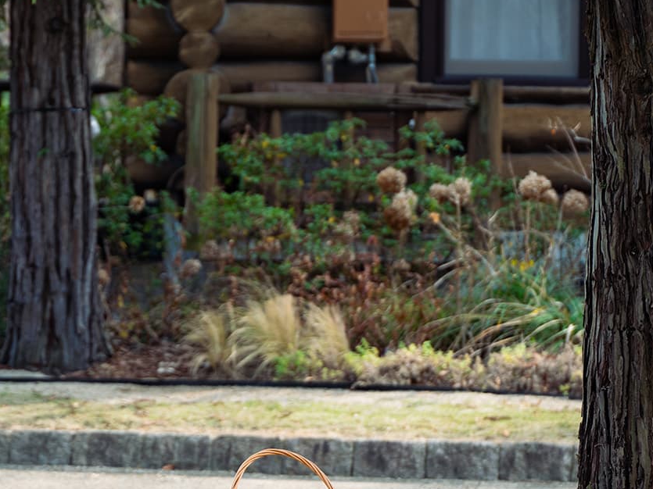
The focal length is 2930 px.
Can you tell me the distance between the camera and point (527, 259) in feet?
74.7

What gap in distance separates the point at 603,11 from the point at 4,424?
8.16 m

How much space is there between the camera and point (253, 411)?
709 inches

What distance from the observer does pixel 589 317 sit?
9.95 meters

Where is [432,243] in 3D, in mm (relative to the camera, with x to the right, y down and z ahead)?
(852, -9, 23528)

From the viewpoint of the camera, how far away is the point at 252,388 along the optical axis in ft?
66.0

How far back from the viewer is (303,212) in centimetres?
2492

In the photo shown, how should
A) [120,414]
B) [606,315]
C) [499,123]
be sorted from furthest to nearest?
[499,123] → [120,414] → [606,315]

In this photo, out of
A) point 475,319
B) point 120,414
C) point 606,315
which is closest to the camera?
point 606,315

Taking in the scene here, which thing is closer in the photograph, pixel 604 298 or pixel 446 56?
pixel 604 298

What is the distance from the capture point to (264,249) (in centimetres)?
2333

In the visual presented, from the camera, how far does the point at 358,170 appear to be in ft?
81.1

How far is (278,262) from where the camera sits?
23364mm

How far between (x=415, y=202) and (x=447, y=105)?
3.15 meters

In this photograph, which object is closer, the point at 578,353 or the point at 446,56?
the point at 578,353

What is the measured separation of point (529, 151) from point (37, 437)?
12.3m

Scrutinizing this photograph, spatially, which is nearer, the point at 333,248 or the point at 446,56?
the point at 333,248

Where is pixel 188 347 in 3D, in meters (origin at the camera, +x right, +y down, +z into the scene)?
(-1.07, 0.79, 22.52)

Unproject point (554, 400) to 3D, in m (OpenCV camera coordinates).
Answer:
(1.48, 1.01, 19.05)

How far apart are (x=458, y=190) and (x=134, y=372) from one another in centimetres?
325

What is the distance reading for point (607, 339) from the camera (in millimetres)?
9720

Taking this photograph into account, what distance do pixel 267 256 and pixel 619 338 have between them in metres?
13.8

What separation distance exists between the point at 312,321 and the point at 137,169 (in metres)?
7.11
